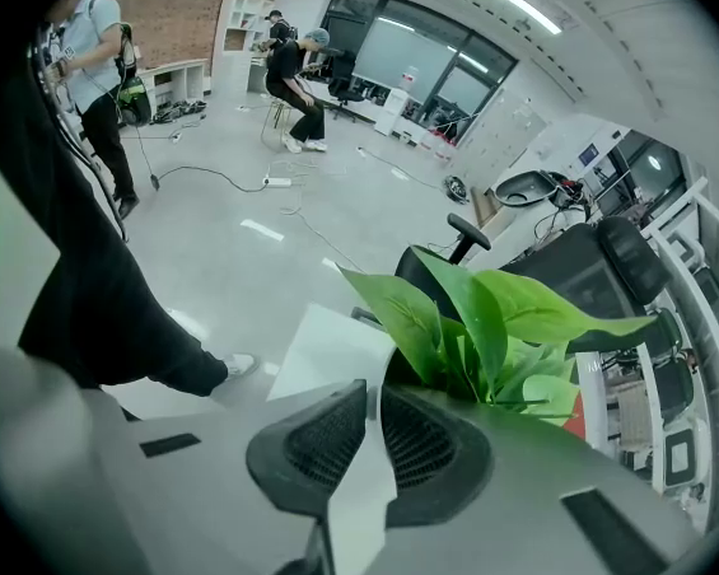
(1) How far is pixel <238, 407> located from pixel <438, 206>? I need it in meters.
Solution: 2.621 m
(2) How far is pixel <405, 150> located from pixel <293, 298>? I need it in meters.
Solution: 3.283 m
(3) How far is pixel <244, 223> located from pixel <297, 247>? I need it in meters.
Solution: 0.404 m
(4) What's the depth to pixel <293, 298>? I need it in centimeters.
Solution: 102.1 cm
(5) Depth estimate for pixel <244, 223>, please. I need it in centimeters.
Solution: 115.3 cm
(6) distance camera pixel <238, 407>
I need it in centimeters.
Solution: 68.1 cm
